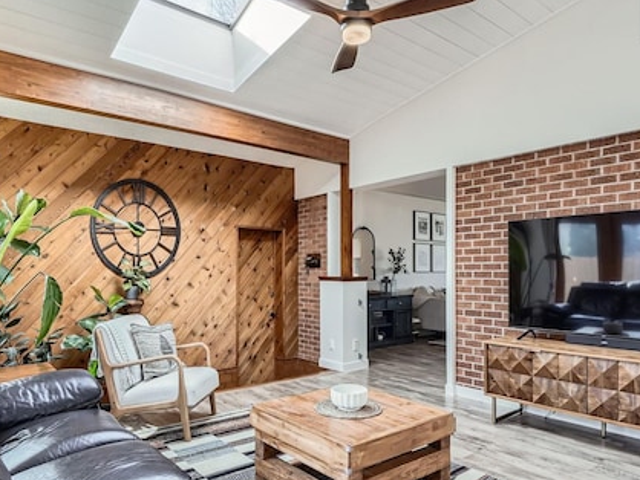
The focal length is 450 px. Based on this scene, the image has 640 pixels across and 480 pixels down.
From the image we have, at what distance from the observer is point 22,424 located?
80.8 inches

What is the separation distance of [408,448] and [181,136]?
4.18 meters

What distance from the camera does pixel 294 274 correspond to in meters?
6.65

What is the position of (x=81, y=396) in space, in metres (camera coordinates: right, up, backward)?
(-1.25, -0.83, -2.26)

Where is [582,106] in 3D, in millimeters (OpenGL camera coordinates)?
(2041, 1026, -3754)

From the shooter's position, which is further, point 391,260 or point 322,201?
point 391,260

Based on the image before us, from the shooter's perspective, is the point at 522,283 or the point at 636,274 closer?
the point at 636,274

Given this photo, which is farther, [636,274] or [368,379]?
[368,379]

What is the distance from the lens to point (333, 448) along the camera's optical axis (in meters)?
1.93

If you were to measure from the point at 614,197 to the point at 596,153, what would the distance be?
0.38 meters

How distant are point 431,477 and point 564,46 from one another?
348cm

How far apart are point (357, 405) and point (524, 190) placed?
8.94ft

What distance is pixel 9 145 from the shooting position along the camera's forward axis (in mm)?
4296

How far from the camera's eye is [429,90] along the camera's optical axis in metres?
4.77

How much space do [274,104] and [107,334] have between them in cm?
264

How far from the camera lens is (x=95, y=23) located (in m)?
3.18

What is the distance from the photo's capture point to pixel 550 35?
396cm

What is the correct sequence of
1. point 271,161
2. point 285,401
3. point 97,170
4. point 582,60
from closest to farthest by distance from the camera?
point 285,401 → point 582,60 → point 97,170 → point 271,161

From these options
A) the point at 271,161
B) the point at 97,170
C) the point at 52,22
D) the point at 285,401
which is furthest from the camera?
the point at 271,161

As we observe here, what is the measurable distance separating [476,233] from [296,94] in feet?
7.12

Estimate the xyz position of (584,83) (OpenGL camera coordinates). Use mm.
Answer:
(2045, 1200, -3756)

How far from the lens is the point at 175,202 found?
5.37 metres

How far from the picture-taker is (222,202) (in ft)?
19.0
